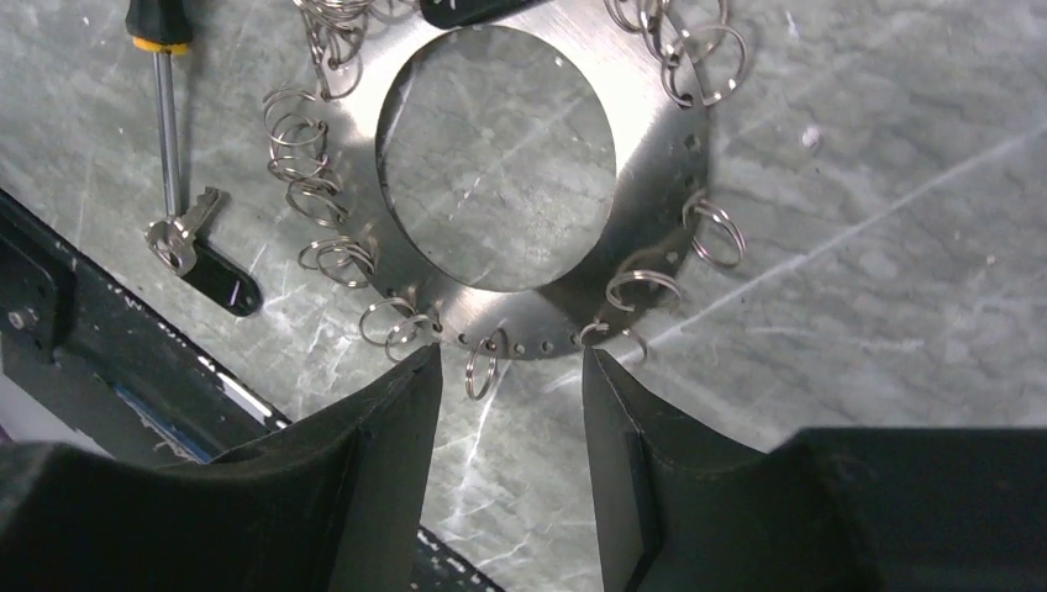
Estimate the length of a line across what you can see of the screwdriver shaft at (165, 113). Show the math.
Actual size ≈ 6.8 cm
Edges: (161, 51), (174, 214)
Apparent size = √((174 - 161)² + (214 - 51)²) = 164 px
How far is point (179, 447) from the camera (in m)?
0.29
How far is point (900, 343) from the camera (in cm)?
15.3
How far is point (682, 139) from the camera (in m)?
0.16
